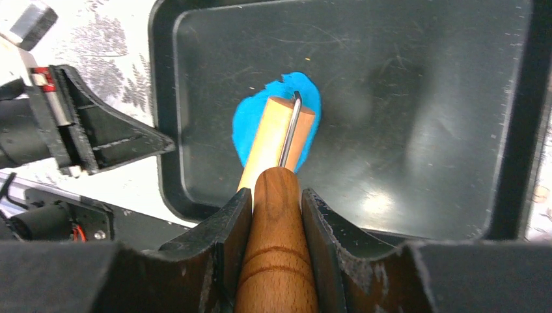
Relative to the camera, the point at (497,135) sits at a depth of 0.22 meters.
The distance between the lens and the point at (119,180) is 0.39 meters.
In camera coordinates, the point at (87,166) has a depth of 0.26 meters.
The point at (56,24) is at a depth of 0.38 meters.
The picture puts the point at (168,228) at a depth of 0.37 meters.
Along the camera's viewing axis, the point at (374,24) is 0.24 meters out.
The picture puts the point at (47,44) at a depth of 0.40 meters.
